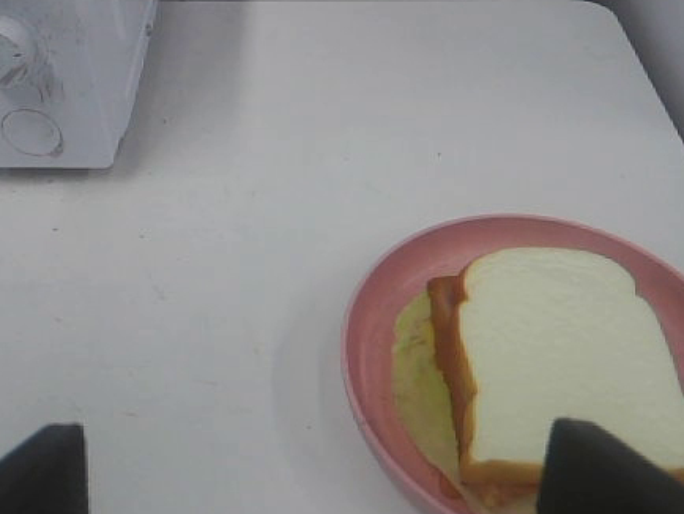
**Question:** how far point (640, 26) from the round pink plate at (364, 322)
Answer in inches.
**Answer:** 17.3 in

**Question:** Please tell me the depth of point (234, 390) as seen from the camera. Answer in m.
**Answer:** 0.418 m

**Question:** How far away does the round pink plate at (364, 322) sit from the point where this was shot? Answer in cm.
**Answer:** 42.4 cm

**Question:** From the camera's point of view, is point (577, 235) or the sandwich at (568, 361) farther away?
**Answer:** Point (577, 235)

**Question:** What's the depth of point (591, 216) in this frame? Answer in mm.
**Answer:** 522 mm

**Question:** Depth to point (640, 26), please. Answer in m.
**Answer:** 0.702 m

